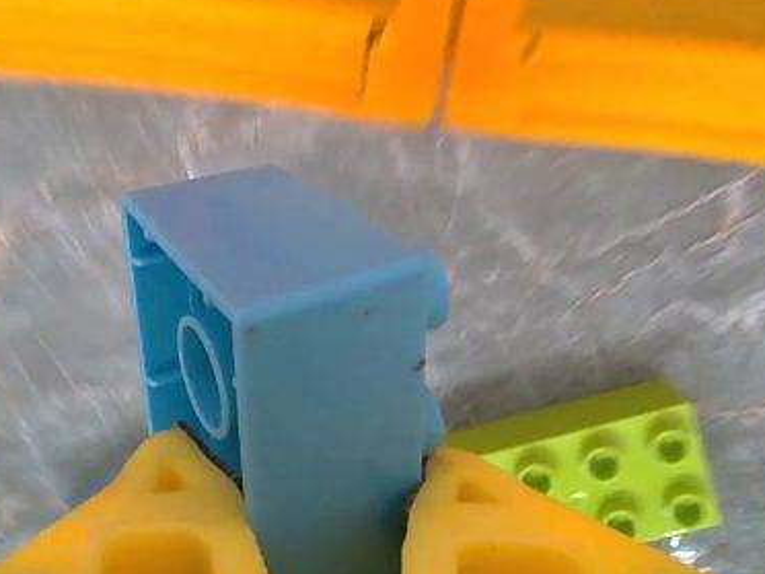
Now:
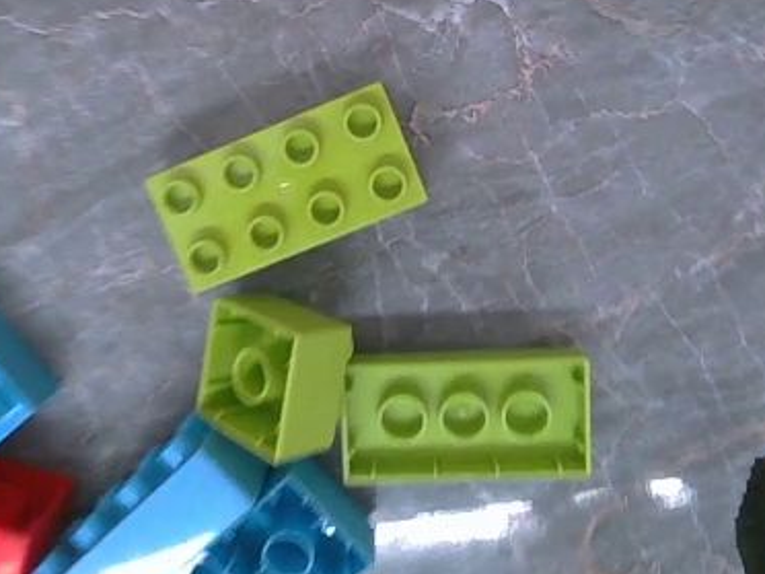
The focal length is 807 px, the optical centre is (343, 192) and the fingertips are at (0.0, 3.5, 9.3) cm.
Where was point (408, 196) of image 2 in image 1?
[702, 520]
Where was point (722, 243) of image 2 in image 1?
out of view
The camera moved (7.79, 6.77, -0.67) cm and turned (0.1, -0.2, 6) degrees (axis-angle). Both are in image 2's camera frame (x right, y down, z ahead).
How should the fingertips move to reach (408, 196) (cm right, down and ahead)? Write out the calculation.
In image 1: (702, 520)
Lens distortion: small
Corrected for the turn = (702, 520) rotated by (-0.1, 0.2, -6) degrees = (738, 483)
Parallax in x = 738 - 408 = 330 px
Pixels from centre = 738 - 343 = 395 px
Depth = (focal length * move right - pixels from centre * move ahead) / parallax = (807 * 7.79 - 395 * (-0.67)) / 330 = (6286.53 - (-264.65)) / 330 = 6551.18 / 330 = 19.9 cm
Right of the camera = (x - centre x) * depth / focal length = (408 - 343) * 19.9 / 807 = 1.6 cm
Down from the camera = (y - centre y) * depth / focal length = (196 - 192) * 19.9 / 807 = 0.1 cm
Offset = (right, down, depth) - fingertips = (1.6, 0.1, 19.9) - (0.0, 3.5, 9.3) = (1.6, -3.4, 10.6) cm
Would the fingertips close on that exact spot? no
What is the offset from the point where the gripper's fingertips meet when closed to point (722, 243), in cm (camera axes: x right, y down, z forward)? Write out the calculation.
In image 1: out of view, so can't triangulate
Depth by eye: about 21.2 cm
Right of the camera = (x - centre x) * depth / focal length = (722 - 343) * 21.2 / 807 = 10.0 cm
Down from the camera = (y - centre y) * depth / focal length = (243 - 192) * 21.2 / 807 = 1.3 cm
Offset = (right, down, depth) - fingertips = (10.0, 1.3, 21.2) - (0.0, 3.5, 9.3) = (10.0, -2.2, 11.9) cm
Would the fingertips close on that exact spot? no
